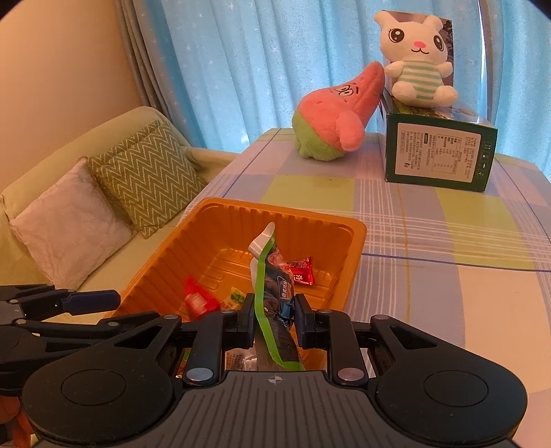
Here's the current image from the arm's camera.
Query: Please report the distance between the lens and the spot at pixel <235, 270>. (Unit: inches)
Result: 12.9
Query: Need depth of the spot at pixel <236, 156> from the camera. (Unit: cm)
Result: 101.1
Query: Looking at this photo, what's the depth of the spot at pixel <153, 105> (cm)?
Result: 122.5
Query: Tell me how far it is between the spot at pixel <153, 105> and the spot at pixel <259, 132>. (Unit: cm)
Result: 74.8
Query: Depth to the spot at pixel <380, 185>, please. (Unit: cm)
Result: 41.3
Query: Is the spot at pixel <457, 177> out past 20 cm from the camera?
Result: yes
